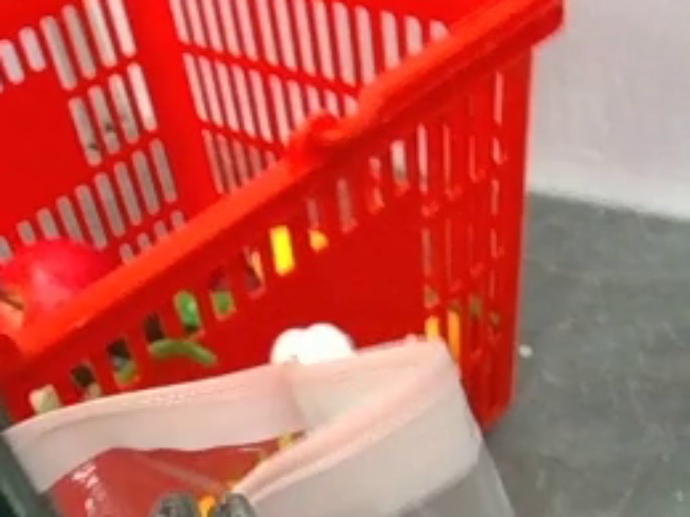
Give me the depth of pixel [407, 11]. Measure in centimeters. 55.3cm
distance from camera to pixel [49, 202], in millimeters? 680mm
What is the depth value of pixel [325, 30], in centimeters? 60.2cm
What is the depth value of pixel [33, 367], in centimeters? 34.3cm
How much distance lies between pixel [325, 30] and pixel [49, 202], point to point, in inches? 7.9in
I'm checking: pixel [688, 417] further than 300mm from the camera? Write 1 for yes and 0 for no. 1
